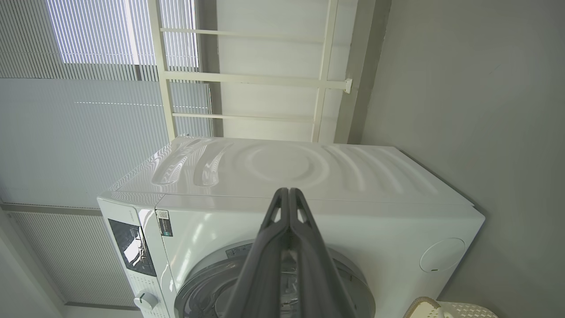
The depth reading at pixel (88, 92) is 1135 mm.
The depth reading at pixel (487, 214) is 451 mm.
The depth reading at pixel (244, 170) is 538 mm.
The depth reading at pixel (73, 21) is 1010 mm.
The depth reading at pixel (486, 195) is 457 mm.
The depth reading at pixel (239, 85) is 1134 mm.
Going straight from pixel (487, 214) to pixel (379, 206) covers 247 mm.
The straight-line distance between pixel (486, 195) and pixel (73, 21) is 1757 mm.
